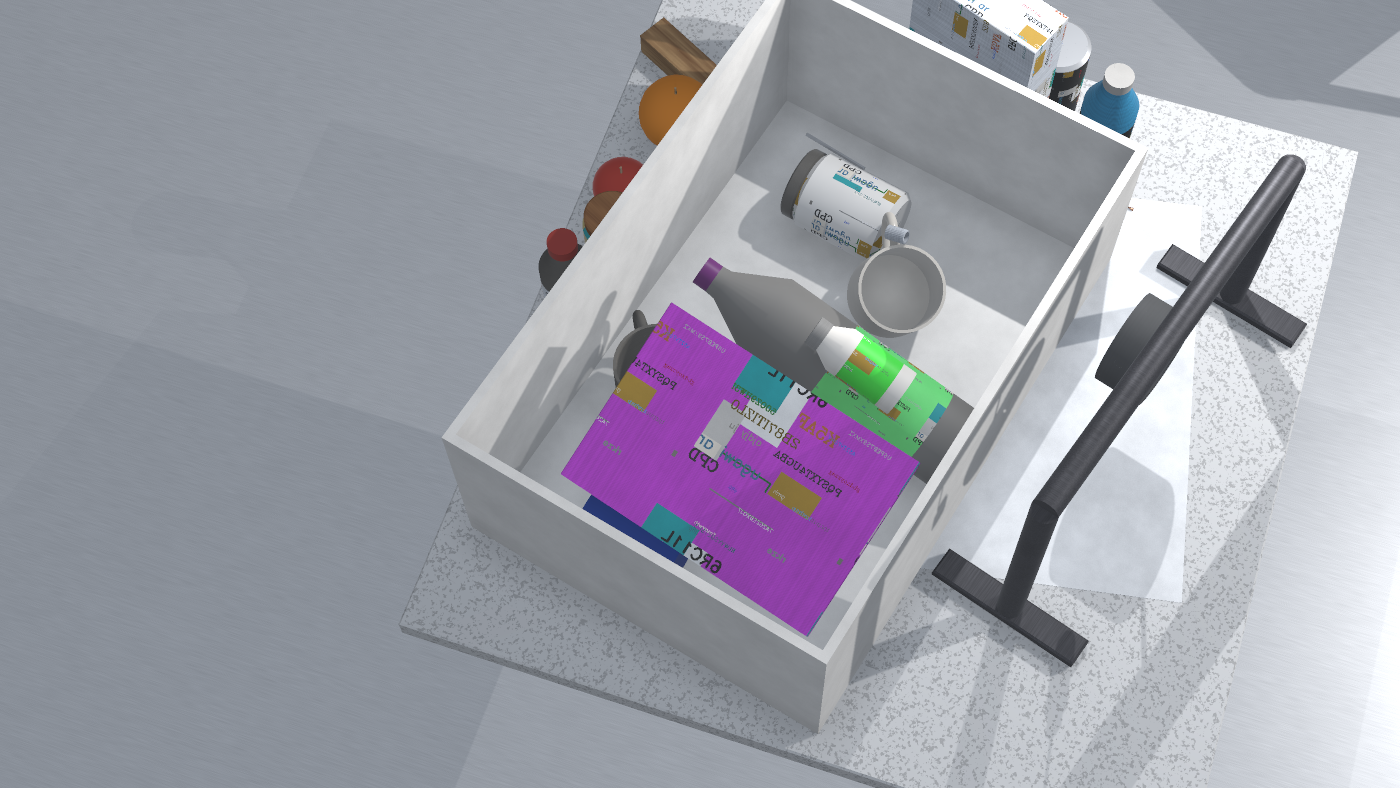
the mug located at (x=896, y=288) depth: 2.1 m.
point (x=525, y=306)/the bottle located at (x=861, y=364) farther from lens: Point (x=525, y=306).
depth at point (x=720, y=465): 1.9 m.
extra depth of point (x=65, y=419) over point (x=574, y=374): 0.7 m.
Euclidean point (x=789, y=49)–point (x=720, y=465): 0.5 m.
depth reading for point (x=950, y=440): 1.9 m.
